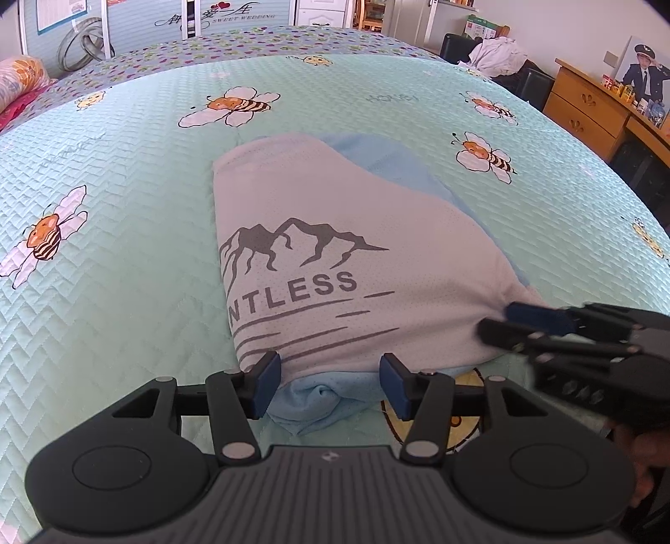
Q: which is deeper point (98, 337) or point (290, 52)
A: point (290, 52)
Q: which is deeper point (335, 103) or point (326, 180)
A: point (335, 103)
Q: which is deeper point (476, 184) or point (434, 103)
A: point (434, 103)
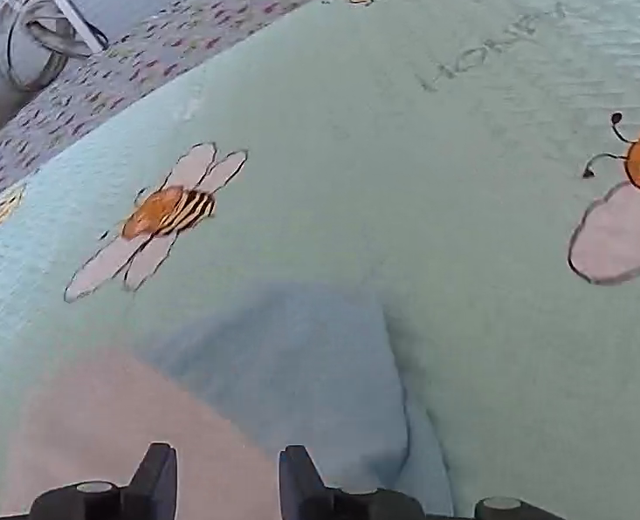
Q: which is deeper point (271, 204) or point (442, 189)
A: point (271, 204)
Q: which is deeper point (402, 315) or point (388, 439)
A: point (402, 315)
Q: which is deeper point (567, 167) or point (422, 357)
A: point (567, 167)
